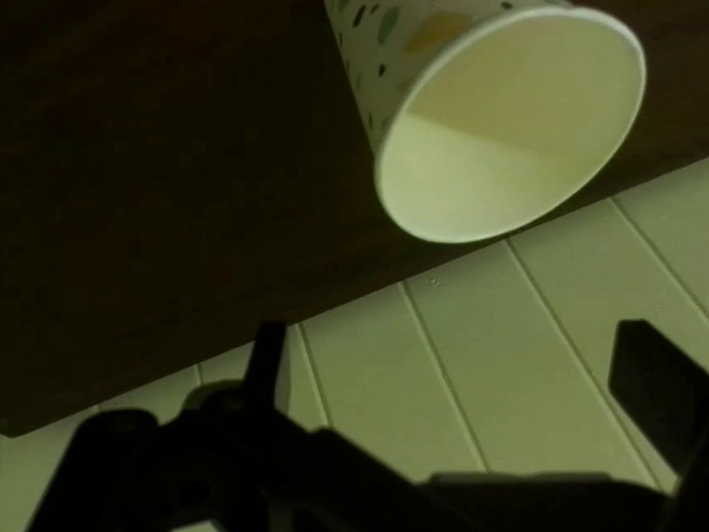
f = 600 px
[request] What is the Euclidean distance between pixel (313, 198) and the cup at (387, 44)?
[reply] 6.4 inches.
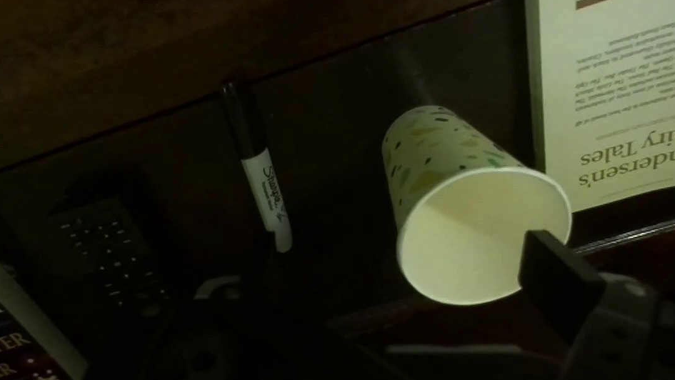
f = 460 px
[request] What is the Euclidean distance between pixel (382, 6) and the white book at (619, 89)?
[reply] 6.2 inches.
